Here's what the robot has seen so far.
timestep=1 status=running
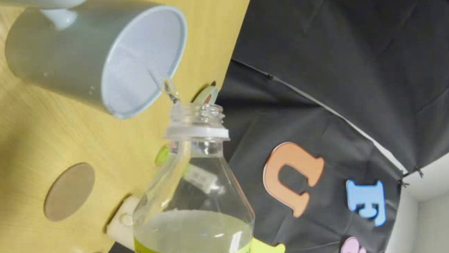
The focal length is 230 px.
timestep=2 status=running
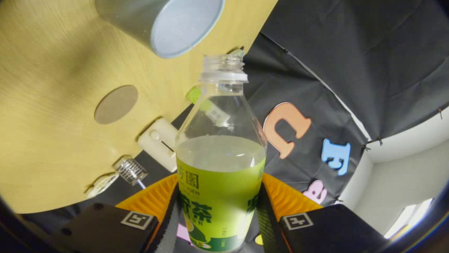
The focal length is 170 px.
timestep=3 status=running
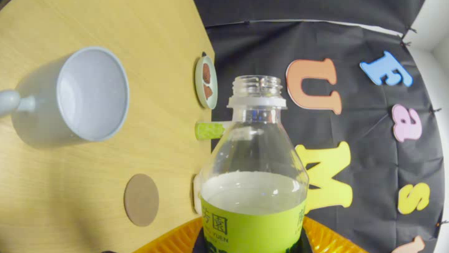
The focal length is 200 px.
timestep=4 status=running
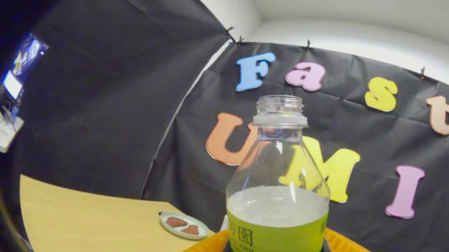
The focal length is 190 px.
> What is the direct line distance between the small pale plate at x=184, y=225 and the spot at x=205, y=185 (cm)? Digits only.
28.0
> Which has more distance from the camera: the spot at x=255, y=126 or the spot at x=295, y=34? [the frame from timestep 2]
spot at x=295, y=34
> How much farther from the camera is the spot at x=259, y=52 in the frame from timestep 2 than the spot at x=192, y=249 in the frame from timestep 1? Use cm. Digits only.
81.6
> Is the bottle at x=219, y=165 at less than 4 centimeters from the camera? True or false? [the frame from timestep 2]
False
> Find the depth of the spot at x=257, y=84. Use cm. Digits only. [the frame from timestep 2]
88.5
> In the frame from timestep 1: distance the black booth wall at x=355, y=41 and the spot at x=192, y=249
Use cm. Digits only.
106.1
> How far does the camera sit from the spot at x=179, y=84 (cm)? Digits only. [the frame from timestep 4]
121.3
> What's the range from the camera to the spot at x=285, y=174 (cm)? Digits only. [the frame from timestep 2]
92.6
